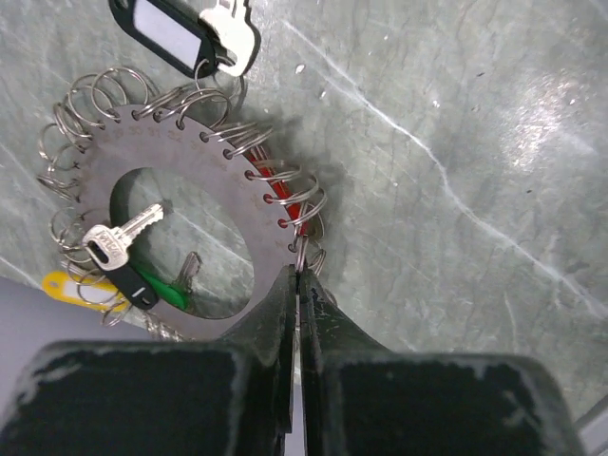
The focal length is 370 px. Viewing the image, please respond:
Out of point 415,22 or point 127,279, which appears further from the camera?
point 127,279

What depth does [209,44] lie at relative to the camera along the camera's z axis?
141 millimetres

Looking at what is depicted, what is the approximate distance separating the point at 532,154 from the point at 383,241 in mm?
70

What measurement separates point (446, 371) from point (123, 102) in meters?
0.181

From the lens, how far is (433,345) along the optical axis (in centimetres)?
20.0

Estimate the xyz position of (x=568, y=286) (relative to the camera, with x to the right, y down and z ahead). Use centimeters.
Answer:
(11.9, 2.5, 16.5)

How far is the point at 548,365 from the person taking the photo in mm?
189

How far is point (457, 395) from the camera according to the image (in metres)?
0.032

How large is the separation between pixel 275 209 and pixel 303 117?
0.040m

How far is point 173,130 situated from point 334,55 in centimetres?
7.3

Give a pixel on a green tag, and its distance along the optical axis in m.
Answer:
(160, 290), 0.213 m

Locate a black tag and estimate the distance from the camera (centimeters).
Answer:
[181,32], 14.1 centimeters

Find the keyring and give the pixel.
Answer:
[176,157]

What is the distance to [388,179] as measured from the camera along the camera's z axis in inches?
6.27

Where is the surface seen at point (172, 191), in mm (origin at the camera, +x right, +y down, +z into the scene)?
(-66, -20, 189)

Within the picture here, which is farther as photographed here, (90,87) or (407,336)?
(407,336)

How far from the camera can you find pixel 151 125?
6.25 inches

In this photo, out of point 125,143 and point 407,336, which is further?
point 407,336

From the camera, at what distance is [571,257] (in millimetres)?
158

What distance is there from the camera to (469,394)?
0.032 meters

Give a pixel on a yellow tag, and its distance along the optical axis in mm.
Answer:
[66,286], 230 mm
